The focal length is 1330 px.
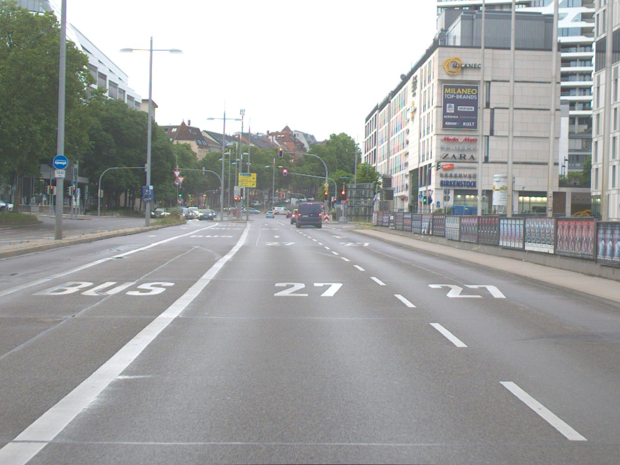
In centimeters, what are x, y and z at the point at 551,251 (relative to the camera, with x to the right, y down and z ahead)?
(624, 49, 3433)

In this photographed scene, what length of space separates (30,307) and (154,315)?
222cm

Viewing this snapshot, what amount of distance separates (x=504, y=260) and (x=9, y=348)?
22.8 m

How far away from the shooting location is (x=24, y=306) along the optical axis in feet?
65.5

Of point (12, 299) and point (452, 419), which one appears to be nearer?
point (452, 419)

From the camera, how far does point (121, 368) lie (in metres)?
12.6

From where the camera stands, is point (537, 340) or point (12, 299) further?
point (12, 299)

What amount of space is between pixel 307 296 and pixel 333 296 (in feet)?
1.47

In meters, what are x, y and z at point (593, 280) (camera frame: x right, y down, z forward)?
(5.46, 0.92, 25.56)

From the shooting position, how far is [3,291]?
23.1 meters

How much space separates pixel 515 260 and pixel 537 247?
49.4 inches

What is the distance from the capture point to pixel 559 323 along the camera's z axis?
17.7 m

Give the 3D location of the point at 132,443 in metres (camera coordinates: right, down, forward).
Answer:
(-1.13, 1.34, 8.49)

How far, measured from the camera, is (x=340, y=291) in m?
24.0

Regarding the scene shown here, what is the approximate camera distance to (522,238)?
125ft

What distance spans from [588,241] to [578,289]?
598 cm

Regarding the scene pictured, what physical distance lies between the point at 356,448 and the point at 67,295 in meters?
14.7

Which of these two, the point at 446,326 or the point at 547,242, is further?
the point at 547,242

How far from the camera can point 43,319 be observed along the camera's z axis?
17.8 metres

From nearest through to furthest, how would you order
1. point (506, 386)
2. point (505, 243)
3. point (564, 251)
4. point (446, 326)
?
point (506, 386) < point (446, 326) < point (564, 251) < point (505, 243)

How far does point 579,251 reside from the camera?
3074 centimetres

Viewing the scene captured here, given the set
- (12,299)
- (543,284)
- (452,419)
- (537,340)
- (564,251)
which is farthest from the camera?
(564,251)

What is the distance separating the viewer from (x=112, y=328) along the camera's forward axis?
16442 millimetres
